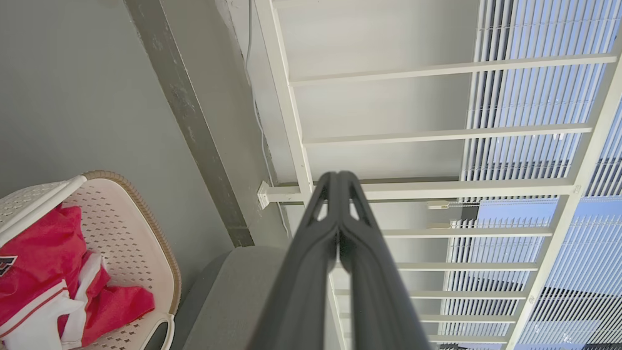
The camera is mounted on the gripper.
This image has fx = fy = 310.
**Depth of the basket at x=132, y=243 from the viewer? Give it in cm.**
approximately 50.5 cm

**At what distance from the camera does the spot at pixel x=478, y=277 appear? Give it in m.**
approximately 1.190 m

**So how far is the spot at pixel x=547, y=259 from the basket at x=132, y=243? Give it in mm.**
approximately 1240 mm

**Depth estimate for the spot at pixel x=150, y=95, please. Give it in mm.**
approximately 673 mm

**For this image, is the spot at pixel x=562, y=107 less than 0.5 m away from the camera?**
no

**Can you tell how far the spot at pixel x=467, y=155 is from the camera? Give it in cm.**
approximately 92.6 cm

